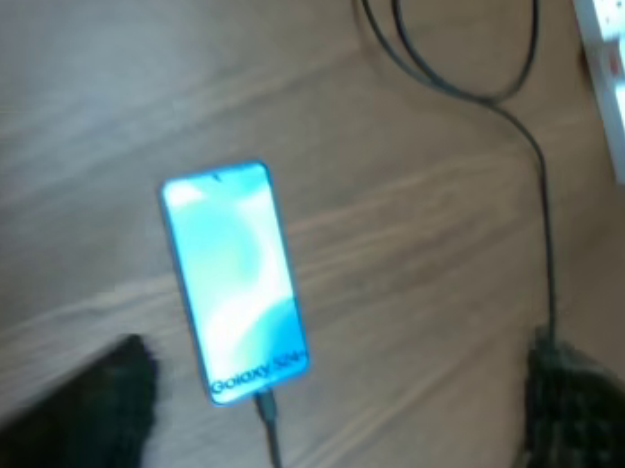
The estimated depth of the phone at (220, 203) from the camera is forty centimetres.
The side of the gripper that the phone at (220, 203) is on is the left.
